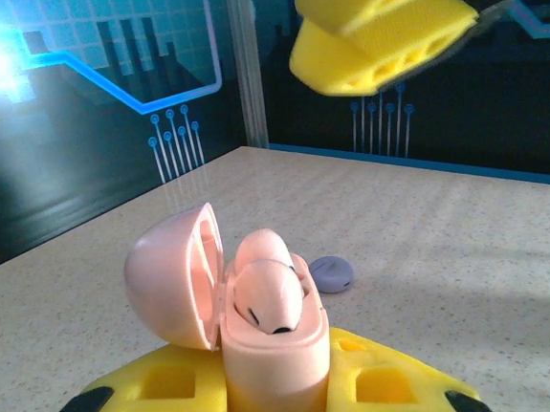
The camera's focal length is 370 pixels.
Input: Which of the spot at pixel x=70, y=390 and the spot at pixel x=468, y=282 is the camera farther from? Answer in JSON.
Output: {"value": "spot at pixel x=468, y=282"}
Input: Estimate how far the spot at pixel x=536, y=37 lies from the spot at pixel x=350, y=236 in the physical scene. Measure in centimetres. Answer in JSON.
Output: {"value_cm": 40.4}
Input: Which is farther away in this picture, the spot at pixel x=350, y=236 or the spot at pixel x=352, y=41? Answer in JSON.
Output: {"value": "spot at pixel x=350, y=236"}
Input: Can you estimate how far the spot at pixel x=468, y=282 is from the spot at pixel x=200, y=276? Measure in centimetres. Answer in JSON.
Output: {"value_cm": 38.8}
Input: Which one is farther, camera-wise: the spot at pixel x=536, y=37 or the spot at pixel x=200, y=276? Answer in JSON.
Output: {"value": "spot at pixel x=536, y=37"}
Input: Say the depth of the spot at pixel x=204, y=272. Measure in centimetres. Answer in JSON.
Output: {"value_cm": 7.5}
Input: Work out how far the spot at pixel x=204, y=272 is from the spot at pixel x=352, y=41. Measure in centimetres. Answer in JSON.
Output: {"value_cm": 8.7}
